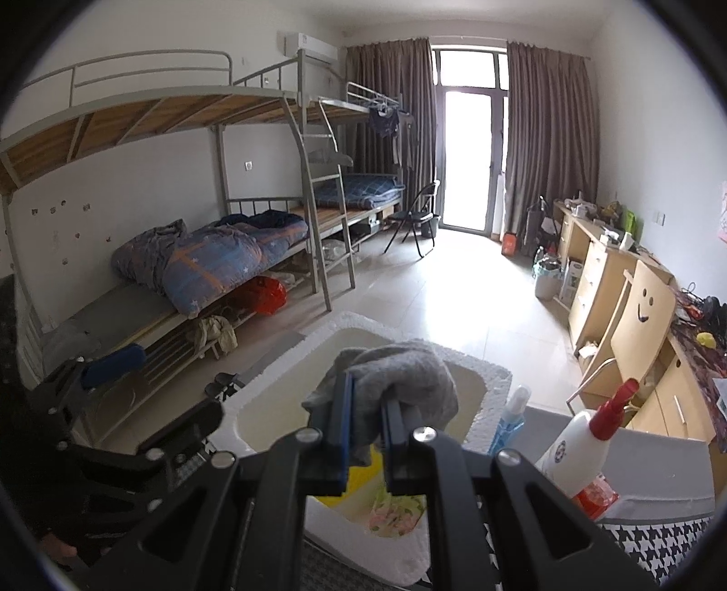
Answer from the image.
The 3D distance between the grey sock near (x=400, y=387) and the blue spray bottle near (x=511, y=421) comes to 8 inches.
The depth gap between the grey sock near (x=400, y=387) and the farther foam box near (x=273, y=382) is 4 inches.
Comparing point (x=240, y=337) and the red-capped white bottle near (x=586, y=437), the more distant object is point (x=240, y=337).
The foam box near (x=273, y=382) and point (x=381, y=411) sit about 5 inches from each other.
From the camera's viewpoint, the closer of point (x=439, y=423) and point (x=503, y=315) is point (x=439, y=423).
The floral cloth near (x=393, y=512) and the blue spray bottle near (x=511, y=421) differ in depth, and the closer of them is the floral cloth.
